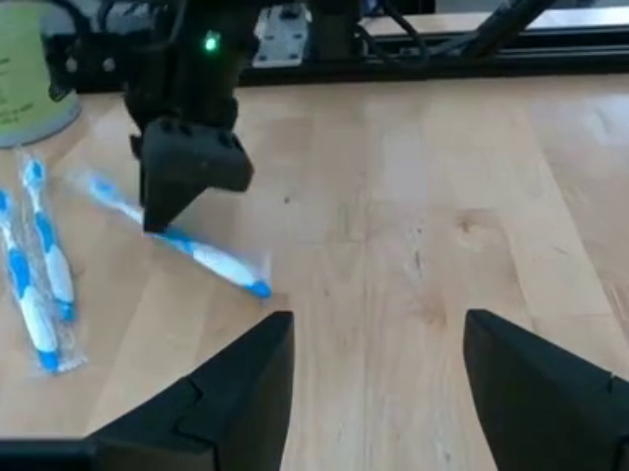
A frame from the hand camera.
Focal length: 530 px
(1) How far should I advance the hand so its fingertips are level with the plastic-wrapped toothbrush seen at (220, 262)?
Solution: 214 mm along the approach axis.
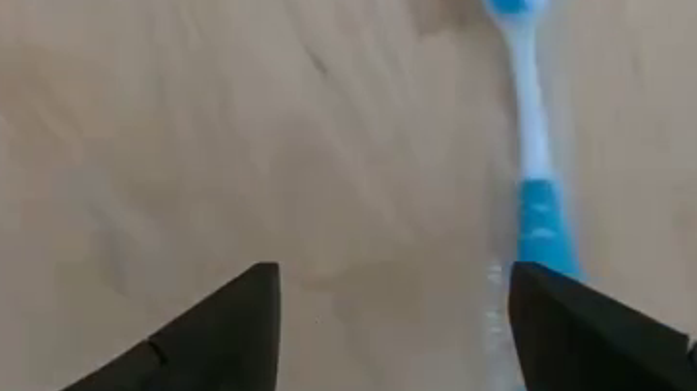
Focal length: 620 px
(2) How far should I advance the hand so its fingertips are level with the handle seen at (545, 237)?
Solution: 35 mm along the approach axis.
